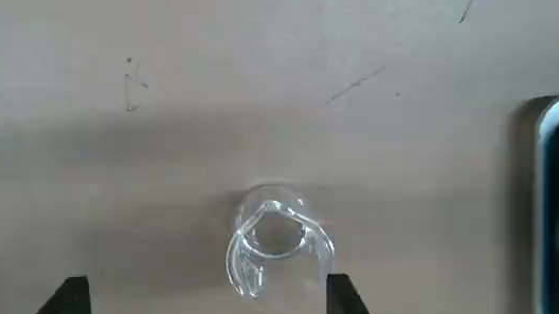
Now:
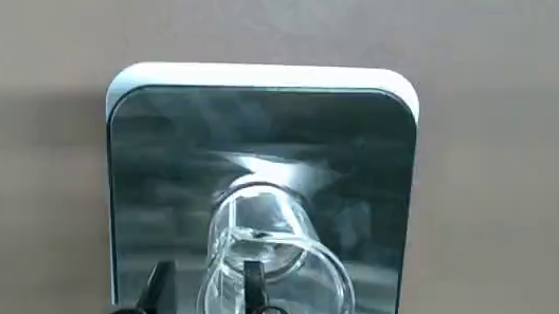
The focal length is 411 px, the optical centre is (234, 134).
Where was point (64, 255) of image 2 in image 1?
[464, 272]
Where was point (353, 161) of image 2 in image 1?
out of view
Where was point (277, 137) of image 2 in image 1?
out of view
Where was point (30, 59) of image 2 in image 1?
[440, 104]
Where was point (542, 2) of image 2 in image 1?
out of view
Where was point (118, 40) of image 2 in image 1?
[518, 78]
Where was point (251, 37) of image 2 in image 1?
out of view
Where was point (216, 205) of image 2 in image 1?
out of view
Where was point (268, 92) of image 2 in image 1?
out of view
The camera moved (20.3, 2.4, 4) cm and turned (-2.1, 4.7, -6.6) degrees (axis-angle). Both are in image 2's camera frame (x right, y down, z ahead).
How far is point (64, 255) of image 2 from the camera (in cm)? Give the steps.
Same point in image 1: (464, 272)
Lens distortion: small
With the camera's turn undone = (464, 272) rotated by (2.1, -4.7, 6.6) degrees = (404, 273)
Parallax in x = 404 - 64 = 340 px
Pixels from centre = 404 - 234 = 170 px
Depth = (focal length * move right - pixels from centre * move ahead) / parallax = (411 * 20.3 - 170 * 4) / 340 = (8343.3 - 680) / 340 = 7663.3 / 340 = 22.5 cm
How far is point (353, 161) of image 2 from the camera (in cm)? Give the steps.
Same point in image 1: out of view, so can't triangulate
Depth ≈ 18.9 cm
